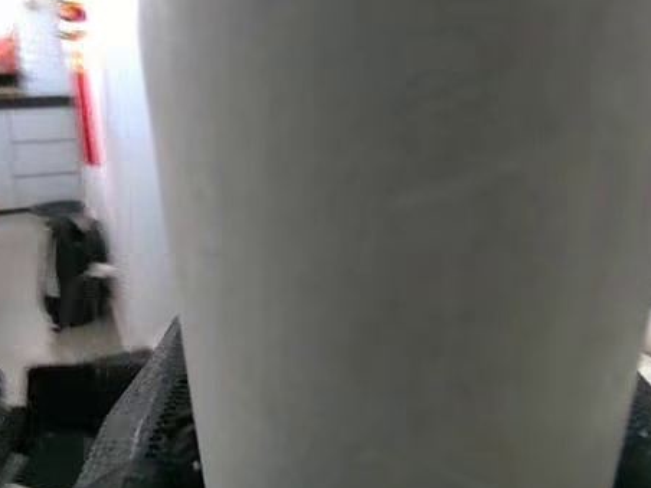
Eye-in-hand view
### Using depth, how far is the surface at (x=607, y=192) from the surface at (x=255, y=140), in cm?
It's about 3.2 centimetres.

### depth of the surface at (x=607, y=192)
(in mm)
Maybe 53 millimetres.

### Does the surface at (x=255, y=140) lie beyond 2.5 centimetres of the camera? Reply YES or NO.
YES

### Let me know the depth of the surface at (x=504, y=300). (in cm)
Depth: 5.4 centimetres.

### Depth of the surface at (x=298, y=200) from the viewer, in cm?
Its depth is about 5.2 centimetres.

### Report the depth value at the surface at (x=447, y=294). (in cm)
5.3 centimetres.

